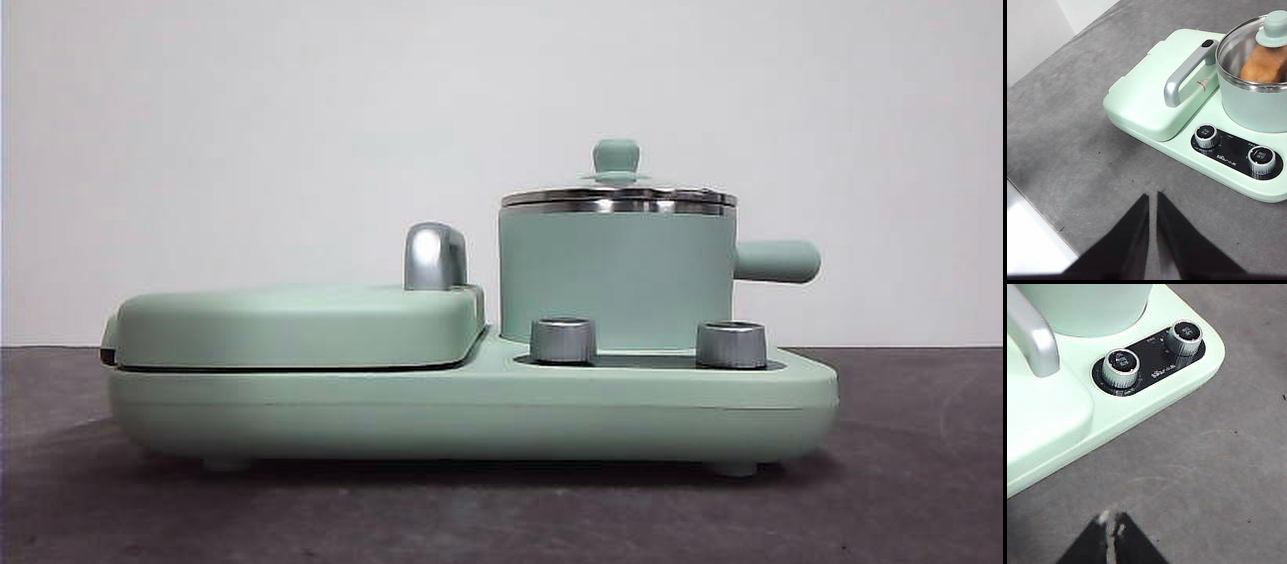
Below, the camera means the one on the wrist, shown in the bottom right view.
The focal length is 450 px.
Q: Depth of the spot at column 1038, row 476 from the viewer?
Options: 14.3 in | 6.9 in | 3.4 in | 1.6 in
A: 14.3 in
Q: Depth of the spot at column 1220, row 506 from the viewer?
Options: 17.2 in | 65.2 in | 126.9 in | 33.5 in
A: 17.2 in
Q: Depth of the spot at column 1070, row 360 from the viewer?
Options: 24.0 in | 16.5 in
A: 16.5 in
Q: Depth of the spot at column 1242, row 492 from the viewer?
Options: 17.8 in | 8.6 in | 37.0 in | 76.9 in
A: 17.8 in
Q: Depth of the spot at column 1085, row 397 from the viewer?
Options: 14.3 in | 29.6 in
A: 14.3 in
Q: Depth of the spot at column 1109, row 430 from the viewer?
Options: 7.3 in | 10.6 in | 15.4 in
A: 15.4 in
